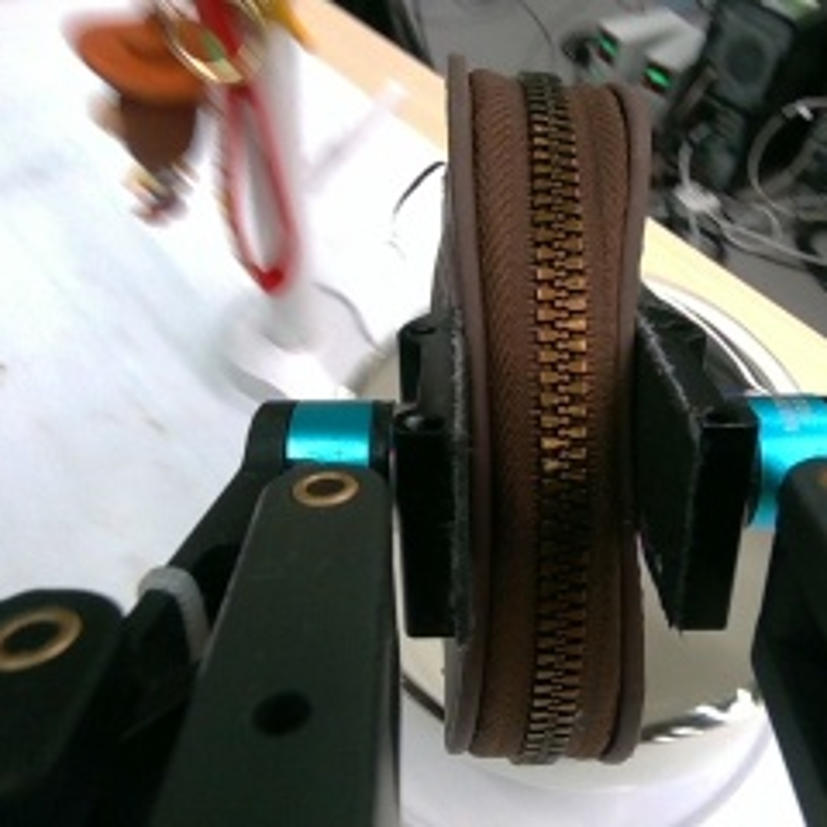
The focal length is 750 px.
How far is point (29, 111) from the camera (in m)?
0.401
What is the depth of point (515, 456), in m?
0.104
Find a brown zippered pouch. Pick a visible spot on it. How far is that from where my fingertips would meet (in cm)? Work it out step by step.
Where the fingertips would meet: at (544, 456), depth ≈ 11.2 cm
Brown zippered pouch: at (549, 139), depth ≈ 11.1 cm
Forward = object depth - fingertip depth = 11.1 - 11.2 = -0.1 cm
Right of the fingertips ≈ 0.1 cm
Down from the fingertips ≈ -4.7 cm
Straight-line distance = sqrt(forward^2 + right^2 + down^2) = sqrt((-0.1)^2 + 0.1^2 + (-4.7)^2) = 4.7 cm
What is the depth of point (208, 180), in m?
0.380
